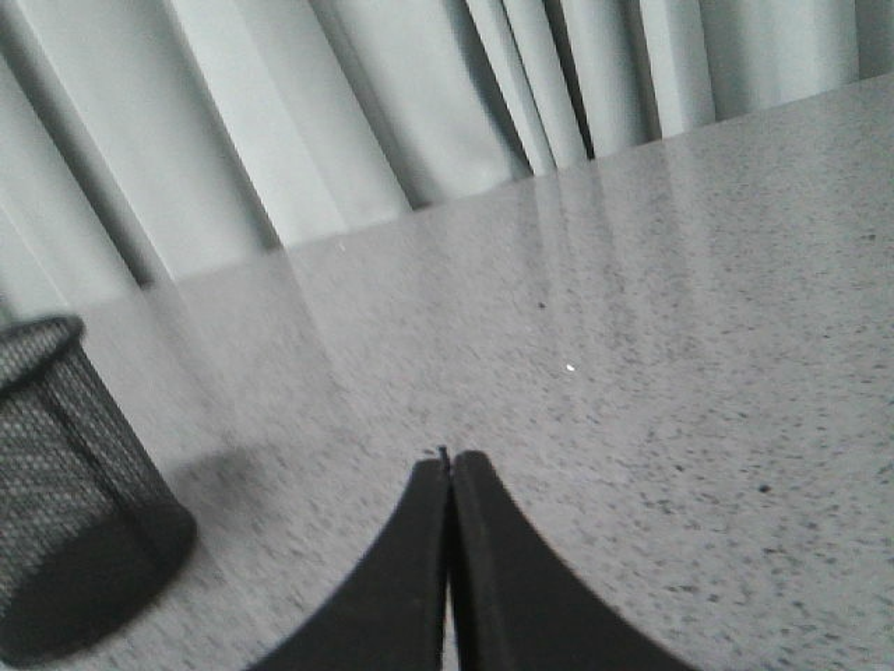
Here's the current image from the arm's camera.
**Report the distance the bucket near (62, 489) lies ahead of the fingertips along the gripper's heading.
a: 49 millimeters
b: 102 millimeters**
b

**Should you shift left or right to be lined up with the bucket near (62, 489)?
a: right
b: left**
b

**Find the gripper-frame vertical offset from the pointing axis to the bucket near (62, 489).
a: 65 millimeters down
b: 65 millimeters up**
a

